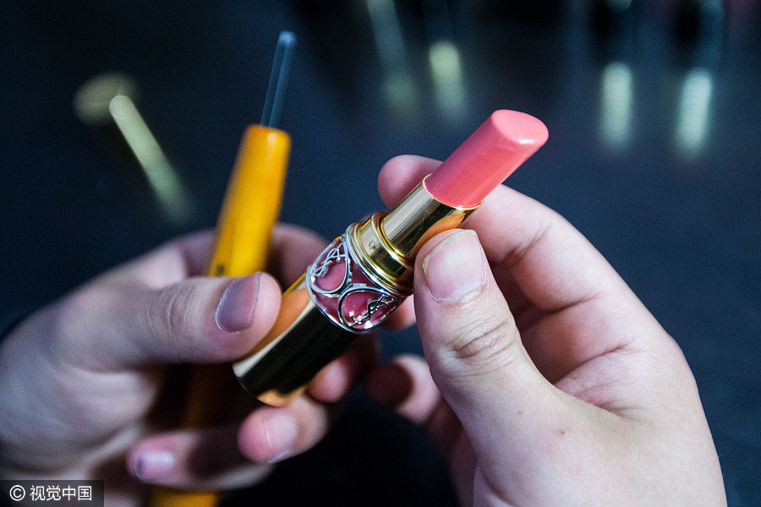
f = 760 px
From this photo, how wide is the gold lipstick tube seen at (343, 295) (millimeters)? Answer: 19 mm wide.
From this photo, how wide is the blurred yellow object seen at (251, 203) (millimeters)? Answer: 14 mm wide.
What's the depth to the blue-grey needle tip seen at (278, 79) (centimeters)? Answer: That's 19.1 cm.
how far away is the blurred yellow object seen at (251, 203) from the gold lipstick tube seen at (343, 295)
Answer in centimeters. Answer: The distance is about 4.3 cm.
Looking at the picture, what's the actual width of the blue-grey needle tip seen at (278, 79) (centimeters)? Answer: Maybe 0.5 cm.
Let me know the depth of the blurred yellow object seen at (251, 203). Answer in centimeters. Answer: It's roughly 18.9 cm from the lens.
